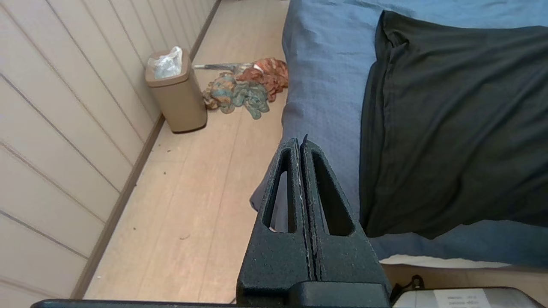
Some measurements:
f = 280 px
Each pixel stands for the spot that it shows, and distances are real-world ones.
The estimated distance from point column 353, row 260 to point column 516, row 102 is 0.443 m.
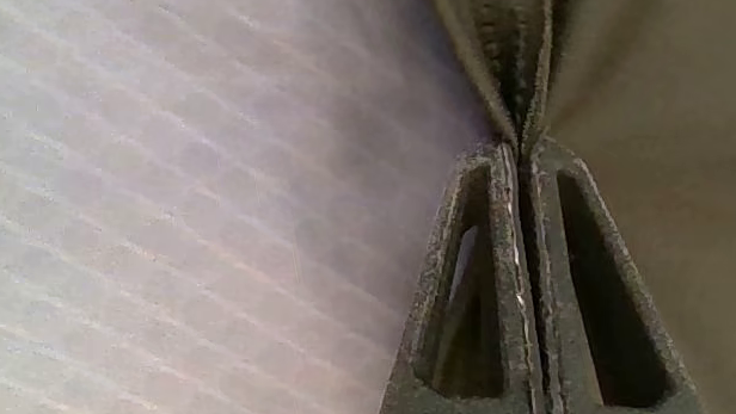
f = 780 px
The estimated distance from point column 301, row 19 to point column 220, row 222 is 0.039 m.
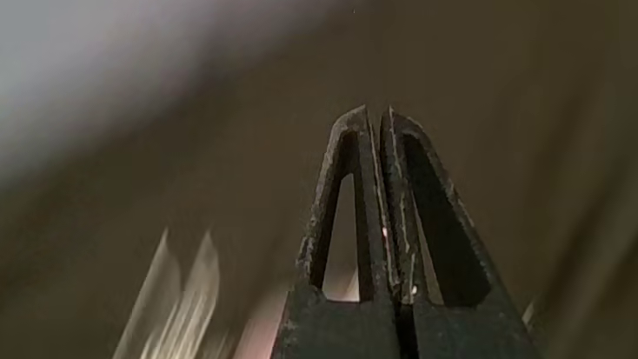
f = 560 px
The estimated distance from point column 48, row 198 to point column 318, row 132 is 0.142 m.
